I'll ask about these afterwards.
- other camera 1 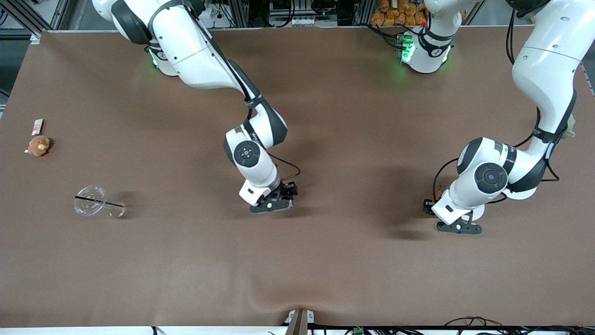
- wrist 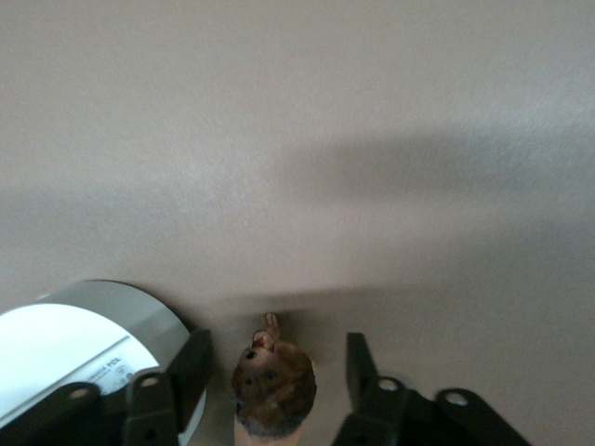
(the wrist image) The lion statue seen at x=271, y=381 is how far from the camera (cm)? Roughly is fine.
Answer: 13cm
